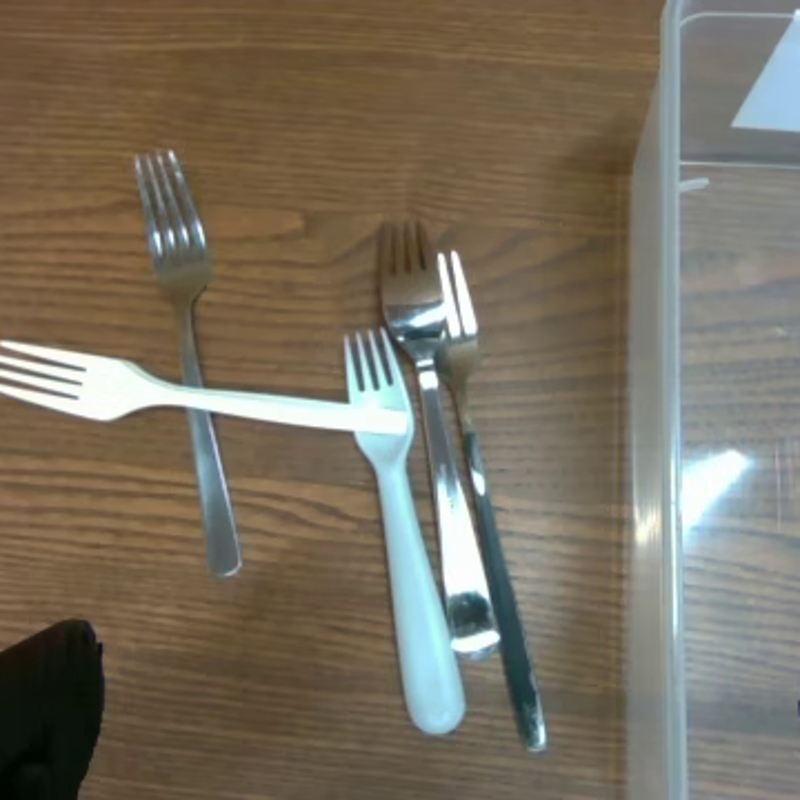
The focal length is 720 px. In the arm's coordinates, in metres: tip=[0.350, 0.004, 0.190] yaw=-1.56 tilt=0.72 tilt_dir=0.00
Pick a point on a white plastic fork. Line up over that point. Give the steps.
White plastic fork: at (96, 387)
Where the gripper would land: (450, 616)
Offset right in the image: about -0.151 m
Offset up in the image: about 0.093 m
Image right, in the arm's axes = (cos(yaw), sin(yaw)) = (cos(-1.56), sin(-1.56)) = (0.011, -1.000)
Image up, in the arm's axes = (-sin(yaw), cos(yaw)) = (1.000, 0.011)
Move = offset right * image right + offset up * image up = -0.151 * (0.011, -1.000) + 0.093 * (1.000, 0.011) = (0.091, 0.152) m
New position = tip + move = (0.350, 0.004) + (0.091, 0.152) = (0.441, 0.156) m
Distance to move = sqrt(0.091^2 + 0.152^2) = 0.177 m
Lined up before moving (within 0.02 m)? 0.177 >= 0.02, so no
